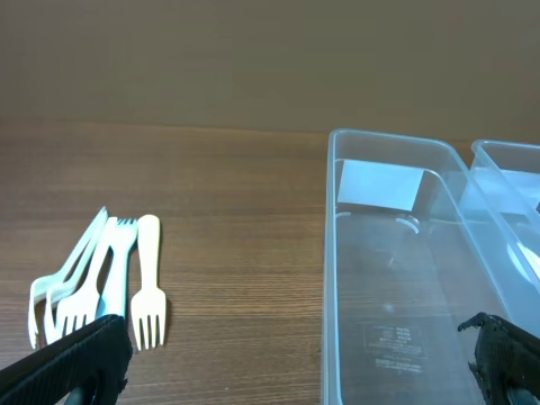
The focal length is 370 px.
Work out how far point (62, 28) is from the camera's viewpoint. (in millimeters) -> 531 millimeters
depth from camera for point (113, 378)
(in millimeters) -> 92 millimeters
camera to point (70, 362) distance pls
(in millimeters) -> 77 millimeters
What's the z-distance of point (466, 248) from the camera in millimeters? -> 354 millimeters
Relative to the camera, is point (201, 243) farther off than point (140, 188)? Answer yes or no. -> no
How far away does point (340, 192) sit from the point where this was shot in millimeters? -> 414 millimeters
